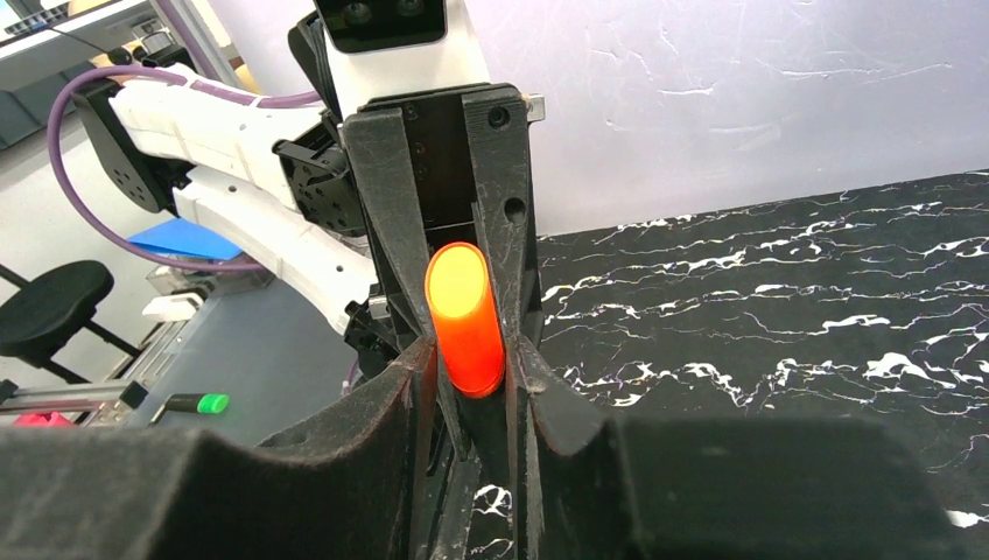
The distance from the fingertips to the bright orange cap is 3.2 cm.
